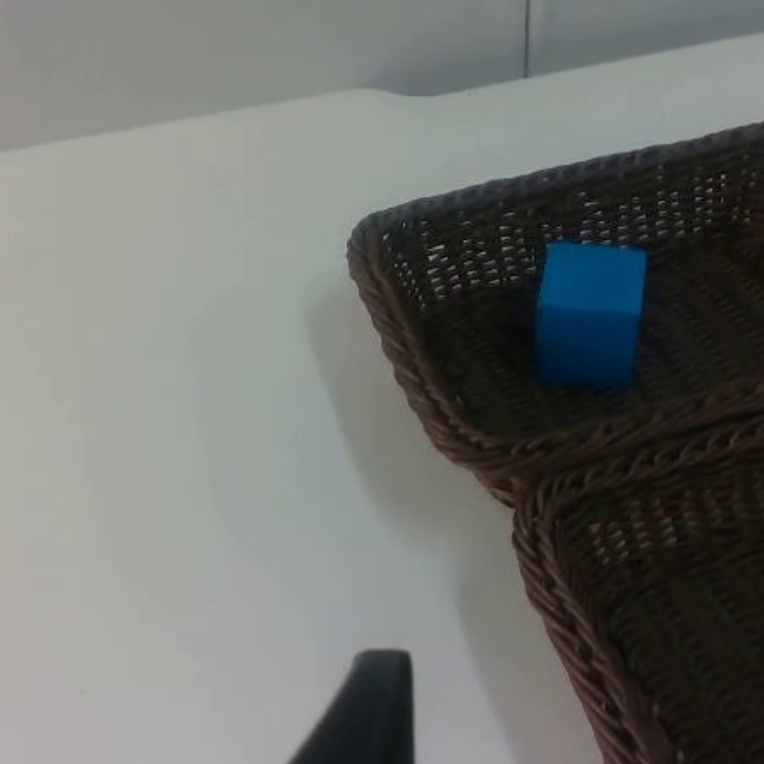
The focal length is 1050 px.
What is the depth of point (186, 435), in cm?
54.0
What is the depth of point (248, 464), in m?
0.526
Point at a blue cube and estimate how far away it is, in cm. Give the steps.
Location: (591, 292)
Edge pixels: (581, 385), (595, 247)
Size in pixels = √((595 − 581)² + (385 − 247)²) = 139 px
Physical size ≈ 6.9 cm
Depth = focal length × physical size / size in pixels = 1050 × 6.9 / 139 = 52.1 cm
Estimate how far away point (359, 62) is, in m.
0.754
